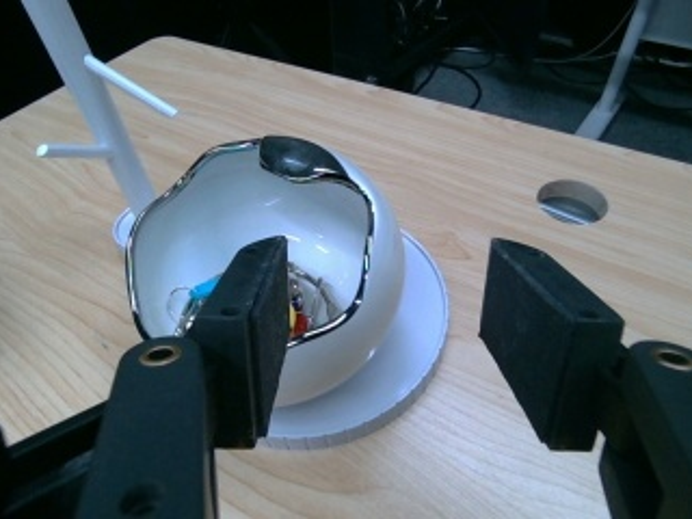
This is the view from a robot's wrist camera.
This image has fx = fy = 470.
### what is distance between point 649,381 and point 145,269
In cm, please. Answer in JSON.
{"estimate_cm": 22.7}

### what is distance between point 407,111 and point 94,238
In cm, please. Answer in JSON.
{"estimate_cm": 29.4}

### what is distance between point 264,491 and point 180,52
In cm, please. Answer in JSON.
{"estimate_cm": 52.5}

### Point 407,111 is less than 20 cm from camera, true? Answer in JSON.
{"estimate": false}

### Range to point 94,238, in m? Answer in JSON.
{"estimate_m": 0.363}

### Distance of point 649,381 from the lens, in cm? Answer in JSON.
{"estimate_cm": 6.2}

